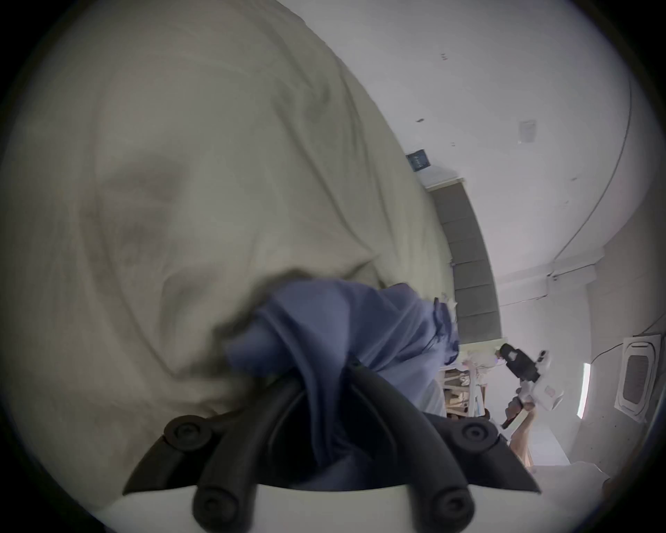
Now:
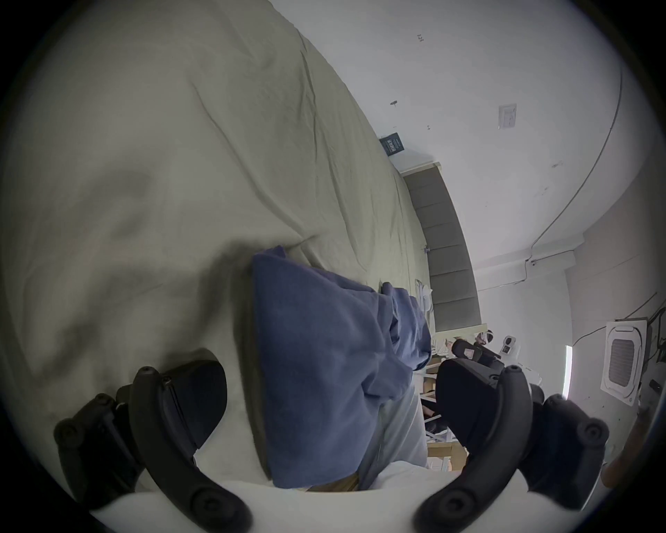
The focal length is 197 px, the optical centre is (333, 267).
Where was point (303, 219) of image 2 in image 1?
[369, 241]
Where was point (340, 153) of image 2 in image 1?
[384, 178]
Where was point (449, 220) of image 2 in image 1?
[473, 235]
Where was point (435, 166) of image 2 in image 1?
[459, 181]
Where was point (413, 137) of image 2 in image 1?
[439, 155]
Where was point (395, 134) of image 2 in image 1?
[422, 151]
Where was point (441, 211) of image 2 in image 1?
[466, 226]
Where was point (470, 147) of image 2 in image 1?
[492, 162]
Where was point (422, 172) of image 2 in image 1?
[447, 187]
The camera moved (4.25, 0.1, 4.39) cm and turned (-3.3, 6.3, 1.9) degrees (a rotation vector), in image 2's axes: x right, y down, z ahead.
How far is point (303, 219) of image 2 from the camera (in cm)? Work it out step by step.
Match in image 1: (369, 241)
Lens distortion: small
With the camera's turn undone = (369, 241) rotated by (3.3, -6.3, -1.9) degrees = (346, 229)
Disparity in x = 346 - 303 = 43 px
Pixels from centre = 346 - 333 = 13 px
Depth = (focal length * move right - pixels from centre * move ahead) / disparity = (197 * 4.25 - 13 * 4.39) / 43 = (837.25 - 57.07) / 43 = 780.18 / 43 = 18.1 cm
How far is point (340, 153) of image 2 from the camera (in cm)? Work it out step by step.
Match in image 1: (384, 178)
Lens distortion: too large to triangulate
Depth by eye: about 30.3 cm
